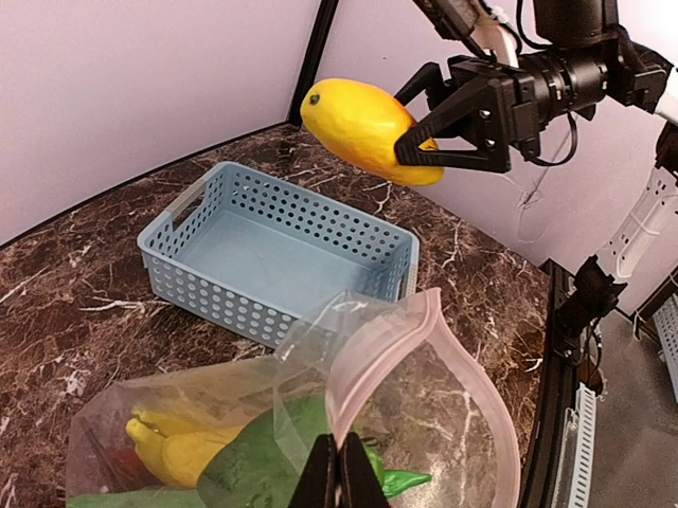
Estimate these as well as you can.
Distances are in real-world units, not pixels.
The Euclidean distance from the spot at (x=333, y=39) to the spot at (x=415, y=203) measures 0.448 metres.
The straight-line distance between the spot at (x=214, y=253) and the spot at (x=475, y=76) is 0.378 metres.
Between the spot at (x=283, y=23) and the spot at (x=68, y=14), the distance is 0.466 metres.
